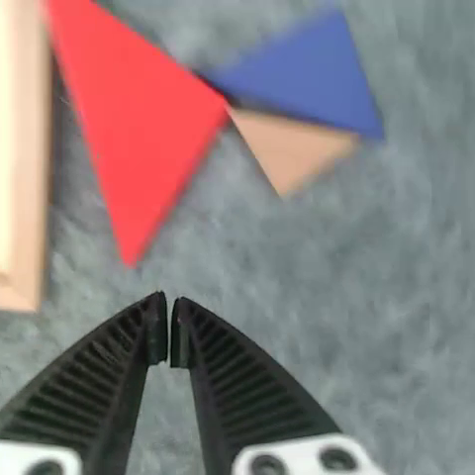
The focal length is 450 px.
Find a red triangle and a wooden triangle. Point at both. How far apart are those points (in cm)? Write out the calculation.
Red triangle: pixel (150, 118), depth ~ 16.0 cm
Wooden triangle: pixel (294, 150), depth ~ 17.1 cm
Gap across the image ~ 5.4 cm
Depth gap = 17.1 - 16.0 = 1.1 cm
Total distance = sqrt(gap across the image**2 + depth gap**2) = sqrt(5.4**2 + 1.1**2) = 5.5 cm
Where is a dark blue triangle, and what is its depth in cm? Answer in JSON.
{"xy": [305, 74], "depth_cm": 16.4}
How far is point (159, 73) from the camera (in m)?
0.156
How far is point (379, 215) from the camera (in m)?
0.186
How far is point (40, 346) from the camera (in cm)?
18.5
